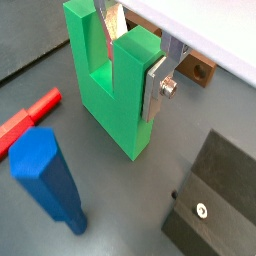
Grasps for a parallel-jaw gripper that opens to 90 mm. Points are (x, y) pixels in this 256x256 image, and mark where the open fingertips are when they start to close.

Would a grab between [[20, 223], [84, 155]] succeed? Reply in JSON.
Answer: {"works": true}

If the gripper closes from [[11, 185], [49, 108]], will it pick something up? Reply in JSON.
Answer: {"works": false, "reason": "slips"}

